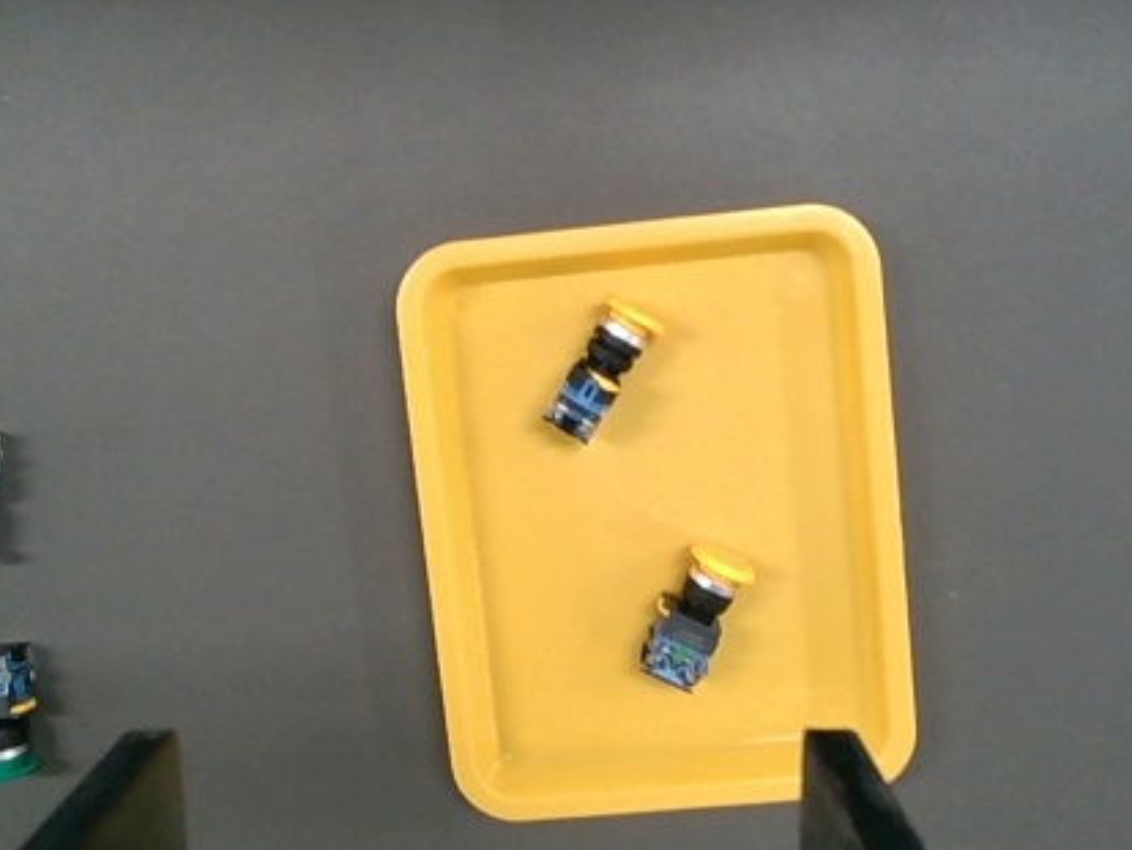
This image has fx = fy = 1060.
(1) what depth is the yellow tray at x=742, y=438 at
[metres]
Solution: About 0.609 m.
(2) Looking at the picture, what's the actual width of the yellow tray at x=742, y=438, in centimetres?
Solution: About 26.5 cm.
